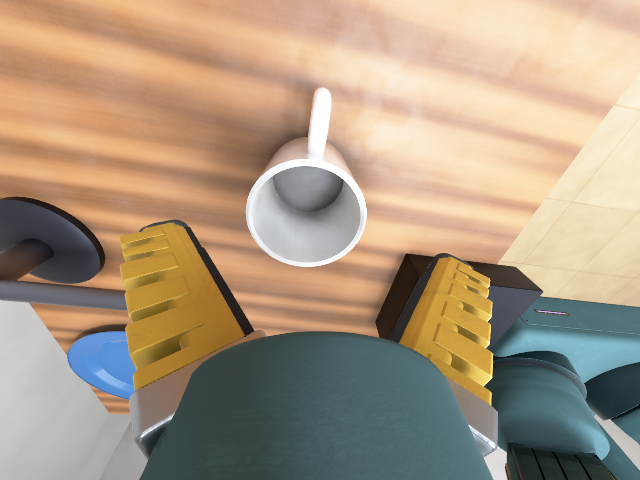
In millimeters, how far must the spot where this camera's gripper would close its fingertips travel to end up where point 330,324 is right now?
264

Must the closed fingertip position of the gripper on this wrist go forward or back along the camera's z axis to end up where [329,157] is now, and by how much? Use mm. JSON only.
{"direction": "forward", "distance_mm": 34}

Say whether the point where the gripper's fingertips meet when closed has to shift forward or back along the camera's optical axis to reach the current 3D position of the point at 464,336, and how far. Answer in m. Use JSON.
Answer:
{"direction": "back", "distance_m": 0.043}

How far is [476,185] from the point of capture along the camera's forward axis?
9.42 inches

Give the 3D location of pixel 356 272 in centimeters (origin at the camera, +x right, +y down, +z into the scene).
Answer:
(4.7, 4.1, 29.9)

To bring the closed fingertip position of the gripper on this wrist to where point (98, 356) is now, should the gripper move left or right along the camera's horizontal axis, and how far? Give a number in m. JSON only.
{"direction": "left", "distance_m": 0.350}

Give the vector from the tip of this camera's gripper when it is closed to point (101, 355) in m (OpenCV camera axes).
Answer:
(-0.345, 0.172, 0.254)

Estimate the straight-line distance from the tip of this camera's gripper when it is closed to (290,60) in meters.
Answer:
0.163

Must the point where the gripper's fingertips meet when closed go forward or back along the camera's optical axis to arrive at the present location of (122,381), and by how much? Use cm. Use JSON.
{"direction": "forward", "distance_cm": 29.7}

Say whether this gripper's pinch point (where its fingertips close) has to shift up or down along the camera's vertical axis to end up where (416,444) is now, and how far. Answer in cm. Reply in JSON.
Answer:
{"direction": "down", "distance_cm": 1.7}

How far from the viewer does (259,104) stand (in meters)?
0.195

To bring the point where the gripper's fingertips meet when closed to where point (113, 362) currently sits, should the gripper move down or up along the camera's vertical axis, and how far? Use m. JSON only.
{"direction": "down", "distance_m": 0.190}

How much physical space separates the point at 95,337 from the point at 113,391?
0.163 metres

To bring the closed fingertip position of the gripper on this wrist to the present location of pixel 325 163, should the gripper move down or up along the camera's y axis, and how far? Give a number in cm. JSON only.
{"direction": "up", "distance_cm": 5.6}

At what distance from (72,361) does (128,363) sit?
7.4 centimetres

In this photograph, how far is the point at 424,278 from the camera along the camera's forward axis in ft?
0.319

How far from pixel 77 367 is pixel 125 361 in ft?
0.229

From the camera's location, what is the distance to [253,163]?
0.726ft

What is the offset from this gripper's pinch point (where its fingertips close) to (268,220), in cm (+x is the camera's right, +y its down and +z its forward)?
(-3.9, -2.7, 7.0)

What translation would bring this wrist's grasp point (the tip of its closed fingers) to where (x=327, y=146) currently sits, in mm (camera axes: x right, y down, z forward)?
(9, -86, 70)
